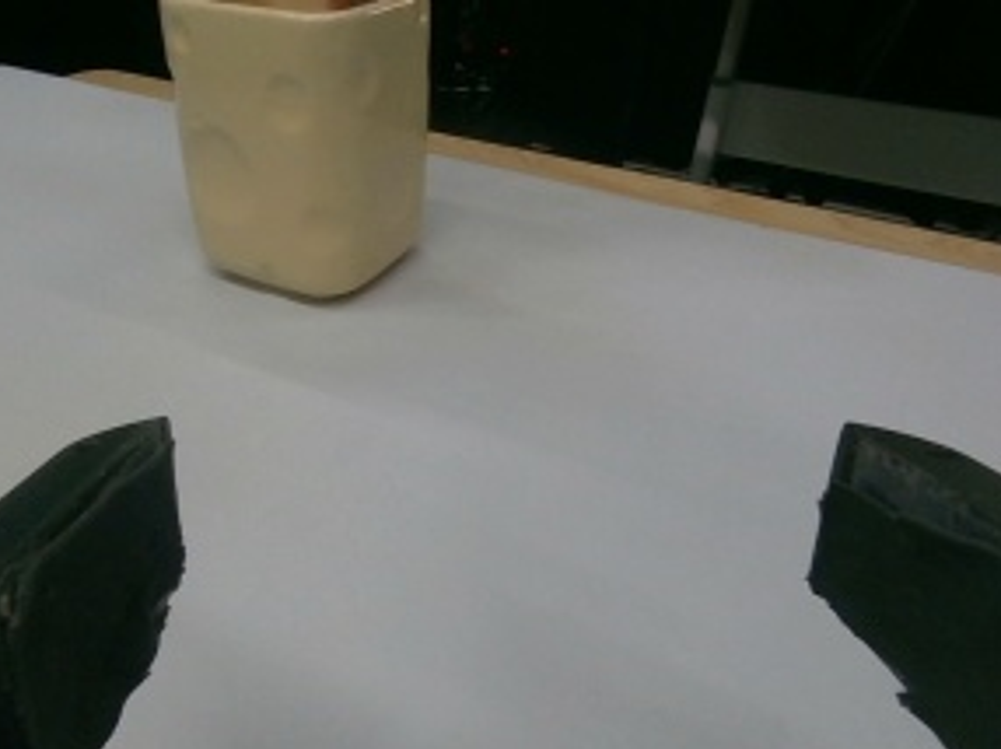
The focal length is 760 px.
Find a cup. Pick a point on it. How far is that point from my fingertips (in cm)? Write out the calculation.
Where the fingertips would meet: pixel (478, 463), depth ≈ 11.2 cm
Cup: pixel (302, 148), depth ≈ 27.3 cm
Forward = object depth - fingertip depth = 27.3 - 11.2 = 16.1 cm
Right of the fingertips ≈ -5.0 cm
Down from the fingertips ≈ -10.4 cm
Total distance = sqrt(forward^2 + right^2 + down^2) = sqrt(16.1^2 + (-5.0)^2 + (-10.4)^2) = 19.8 cm
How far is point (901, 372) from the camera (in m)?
0.29
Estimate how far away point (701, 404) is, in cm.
26.9
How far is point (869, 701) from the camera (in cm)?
17.7
